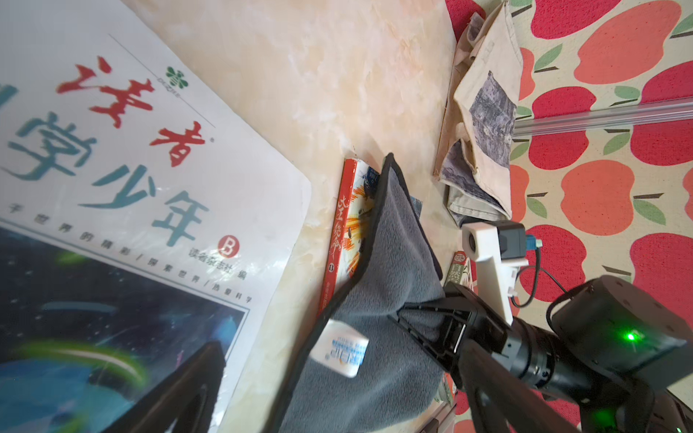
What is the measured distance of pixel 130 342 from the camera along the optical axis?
3.86 inches

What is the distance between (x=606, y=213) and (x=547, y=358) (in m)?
0.61

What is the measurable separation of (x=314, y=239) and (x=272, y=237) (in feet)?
0.24

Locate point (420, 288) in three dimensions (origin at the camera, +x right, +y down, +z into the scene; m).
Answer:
(0.070, 0.065, 0.237)

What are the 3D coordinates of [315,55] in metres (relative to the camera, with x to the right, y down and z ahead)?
(-0.026, -0.125, 0.199)

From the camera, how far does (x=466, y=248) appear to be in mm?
247

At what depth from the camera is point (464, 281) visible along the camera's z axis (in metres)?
0.55

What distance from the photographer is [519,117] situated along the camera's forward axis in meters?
0.75

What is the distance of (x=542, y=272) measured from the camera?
654 millimetres

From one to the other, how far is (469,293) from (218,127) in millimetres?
267

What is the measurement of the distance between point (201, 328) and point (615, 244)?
2.789 ft

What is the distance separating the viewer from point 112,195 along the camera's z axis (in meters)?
0.09

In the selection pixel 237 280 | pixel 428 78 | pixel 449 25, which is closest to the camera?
pixel 237 280

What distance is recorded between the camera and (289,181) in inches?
5.99

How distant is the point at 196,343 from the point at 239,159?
87 millimetres

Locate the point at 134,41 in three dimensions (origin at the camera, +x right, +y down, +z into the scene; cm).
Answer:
(-8.6, -6.7, 9.7)

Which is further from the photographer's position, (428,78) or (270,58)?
(428,78)

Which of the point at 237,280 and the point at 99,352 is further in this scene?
the point at 237,280

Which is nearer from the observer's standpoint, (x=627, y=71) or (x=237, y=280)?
(x=237, y=280)

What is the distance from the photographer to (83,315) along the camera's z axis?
88mm

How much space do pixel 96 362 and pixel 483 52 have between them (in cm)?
60.8

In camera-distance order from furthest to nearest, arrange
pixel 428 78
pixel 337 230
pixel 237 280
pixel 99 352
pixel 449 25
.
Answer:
pixel 449 25, pixel 428 78, pixel 337 230, pixel 237 280, pixel 99 352

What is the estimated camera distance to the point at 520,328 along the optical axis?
23.7 cm
